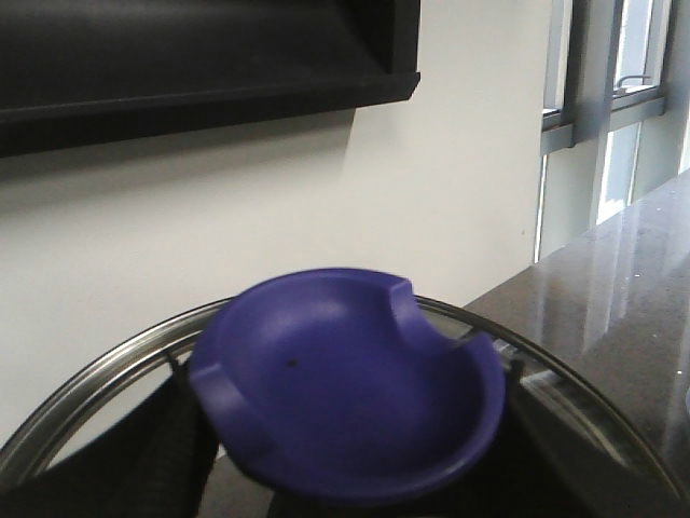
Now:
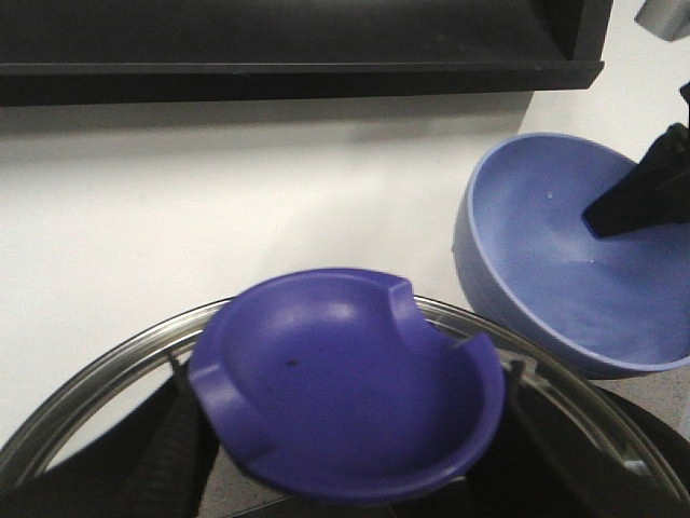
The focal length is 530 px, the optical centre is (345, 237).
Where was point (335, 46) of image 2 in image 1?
[131, 78]
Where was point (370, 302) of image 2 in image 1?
moved
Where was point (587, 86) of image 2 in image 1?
[407, 98]
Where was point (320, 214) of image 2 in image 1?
[144, 272]
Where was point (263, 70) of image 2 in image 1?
[34, 118]
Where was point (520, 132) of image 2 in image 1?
[349, 150]
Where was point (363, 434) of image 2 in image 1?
moved
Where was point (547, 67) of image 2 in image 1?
[370, 83]
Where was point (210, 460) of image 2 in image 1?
on the gripper
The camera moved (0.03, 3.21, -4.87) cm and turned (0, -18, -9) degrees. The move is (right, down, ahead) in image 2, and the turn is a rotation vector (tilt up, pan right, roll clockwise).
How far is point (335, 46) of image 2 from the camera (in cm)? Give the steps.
In image 1: (131, 78)
Lens distortion: small
With the camera's turn undone = (131, 78) rotated by (0, 18, 9) degrees = (332, 71)
Disparity in y = 71 - 46 = 25 px
Pixels from centre = 71 - 237 = -166 px
Depth = (focal length * move down - pixels from centre * move ahead) / disparity = (530 * 3.21 - (-166) * (-4.87)) / 25 = (1701.3 - 808.42) / 25 = 892.88 / 25 = 35.7 cm
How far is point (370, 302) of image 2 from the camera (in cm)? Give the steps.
In image 1: it moved, so can't triangulate
Estimated depth: about 13.2 cm
